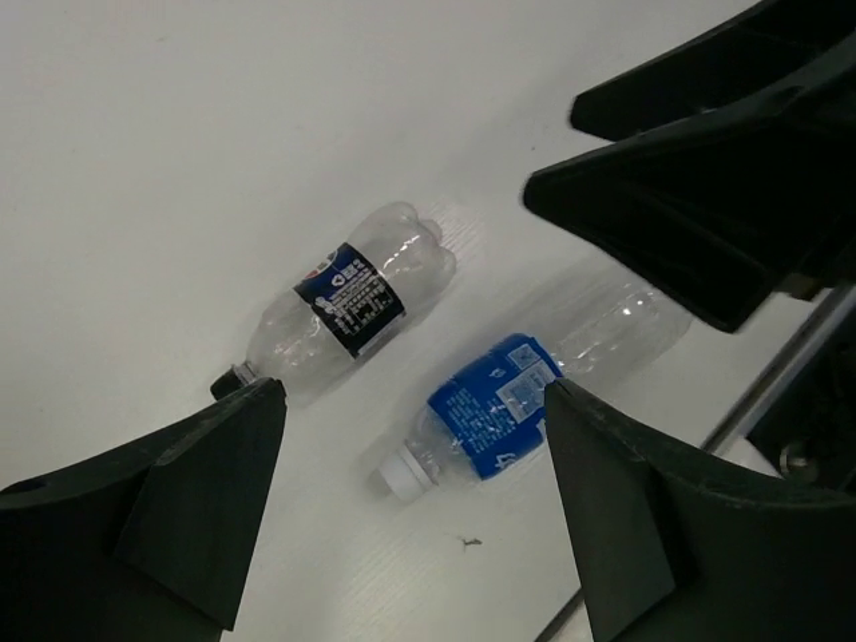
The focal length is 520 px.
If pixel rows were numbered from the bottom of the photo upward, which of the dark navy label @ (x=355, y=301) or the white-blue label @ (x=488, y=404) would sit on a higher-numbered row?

the dark navy label

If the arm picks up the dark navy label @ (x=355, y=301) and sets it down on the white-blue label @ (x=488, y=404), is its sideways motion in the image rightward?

yes

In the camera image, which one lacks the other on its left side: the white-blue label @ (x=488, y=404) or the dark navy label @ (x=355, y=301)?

the dark navy label

